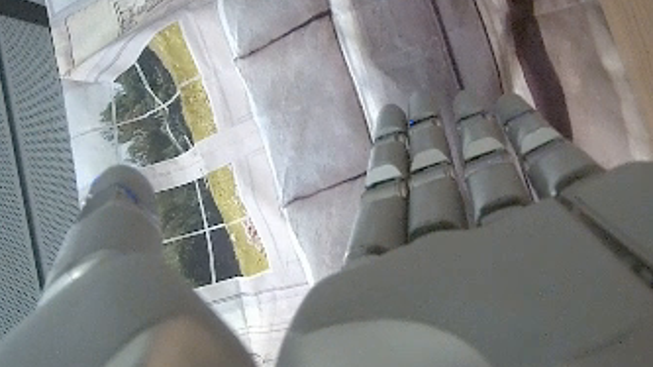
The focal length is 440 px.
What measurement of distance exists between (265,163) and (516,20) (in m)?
0.351

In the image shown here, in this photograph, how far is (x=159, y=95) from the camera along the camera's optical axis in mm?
672

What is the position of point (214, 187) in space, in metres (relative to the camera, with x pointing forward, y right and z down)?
(0.645, -0.150, 0.001)

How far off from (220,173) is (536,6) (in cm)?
45.5

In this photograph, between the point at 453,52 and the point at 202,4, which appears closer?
the point at 453,52

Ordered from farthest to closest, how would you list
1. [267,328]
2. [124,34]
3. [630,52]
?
[124,34] > [267,328] > [630,52]

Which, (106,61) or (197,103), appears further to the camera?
(106,61)

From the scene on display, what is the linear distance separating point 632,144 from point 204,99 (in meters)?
0.538

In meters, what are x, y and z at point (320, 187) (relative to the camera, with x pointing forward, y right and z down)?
(0.547, -0.004, 0.002)

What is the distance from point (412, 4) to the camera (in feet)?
1.626

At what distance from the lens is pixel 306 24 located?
21.13 inches

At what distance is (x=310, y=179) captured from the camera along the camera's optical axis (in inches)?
21.74

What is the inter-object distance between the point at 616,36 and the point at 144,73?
0.636 m

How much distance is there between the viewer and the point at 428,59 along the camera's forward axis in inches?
19.45

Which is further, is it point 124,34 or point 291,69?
point 124,34

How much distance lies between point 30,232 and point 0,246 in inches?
3.17

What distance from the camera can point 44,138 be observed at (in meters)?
1.530

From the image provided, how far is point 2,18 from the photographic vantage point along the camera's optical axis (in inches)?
59.19

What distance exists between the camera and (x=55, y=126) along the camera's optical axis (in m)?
1.575

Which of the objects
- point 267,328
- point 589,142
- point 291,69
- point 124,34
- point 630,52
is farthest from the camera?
point 124,34

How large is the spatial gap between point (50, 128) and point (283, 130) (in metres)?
1.293

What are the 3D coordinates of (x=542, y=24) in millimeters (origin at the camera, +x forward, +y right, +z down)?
(470, 253, -171)

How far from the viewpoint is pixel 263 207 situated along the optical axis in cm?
59.8
